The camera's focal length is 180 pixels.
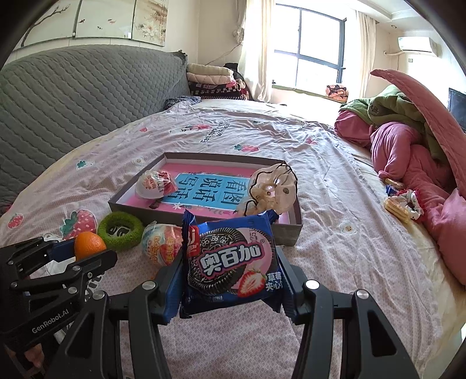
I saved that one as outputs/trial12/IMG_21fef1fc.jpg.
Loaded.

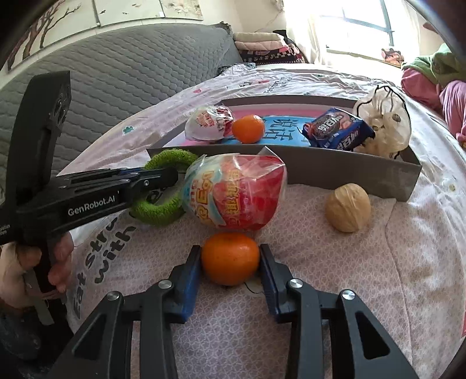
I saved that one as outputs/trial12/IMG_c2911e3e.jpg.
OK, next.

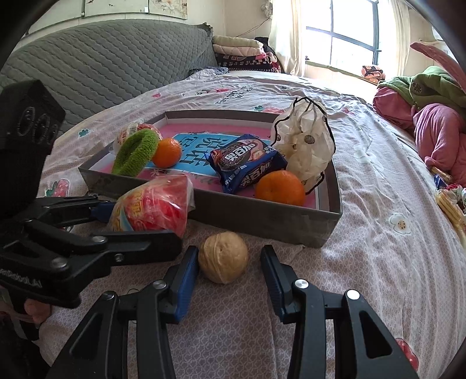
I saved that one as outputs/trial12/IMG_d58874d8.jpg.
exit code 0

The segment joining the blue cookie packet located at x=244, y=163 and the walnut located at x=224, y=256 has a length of 84mm.
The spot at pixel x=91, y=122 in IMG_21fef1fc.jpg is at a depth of 610mm.
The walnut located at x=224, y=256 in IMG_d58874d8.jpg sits 100mm from the camera.
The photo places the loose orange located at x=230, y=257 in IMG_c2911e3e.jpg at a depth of 98mm.
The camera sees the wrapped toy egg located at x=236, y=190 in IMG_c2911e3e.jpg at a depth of 100mm.
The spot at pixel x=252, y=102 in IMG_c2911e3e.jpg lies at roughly 321mm from the camera.
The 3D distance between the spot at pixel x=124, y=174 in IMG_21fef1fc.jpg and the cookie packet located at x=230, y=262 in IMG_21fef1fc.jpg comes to 406mm.
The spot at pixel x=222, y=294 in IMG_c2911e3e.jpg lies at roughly 102mm from the camera.
